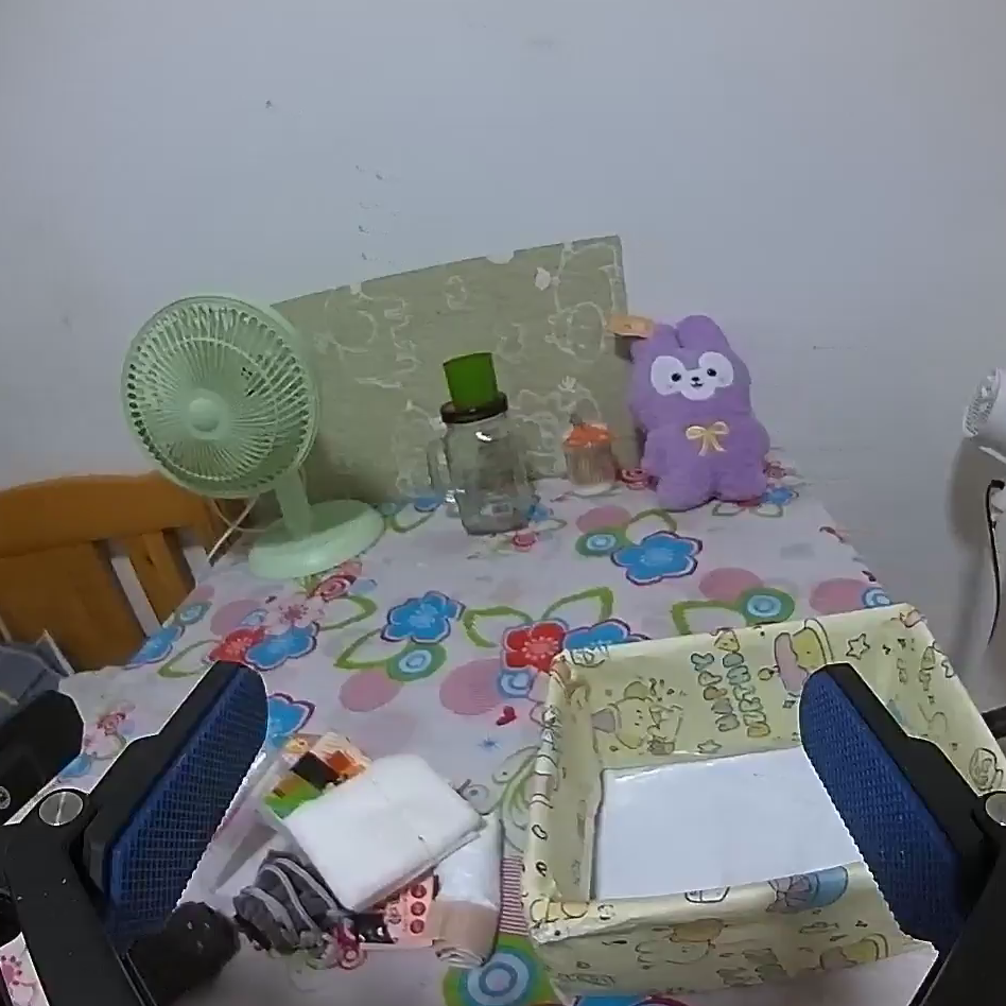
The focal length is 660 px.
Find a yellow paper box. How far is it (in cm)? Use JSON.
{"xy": [675, 696], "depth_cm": 31.8}
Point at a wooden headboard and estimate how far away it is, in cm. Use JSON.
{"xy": [33, 549], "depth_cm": 91.3}
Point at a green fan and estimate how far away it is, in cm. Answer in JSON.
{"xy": [221, 395], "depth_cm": 57.4}
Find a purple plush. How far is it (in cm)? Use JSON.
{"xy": [705, 443], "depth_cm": 64.2}
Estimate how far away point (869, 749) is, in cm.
8.3
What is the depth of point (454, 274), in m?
0.741
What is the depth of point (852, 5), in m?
0.562
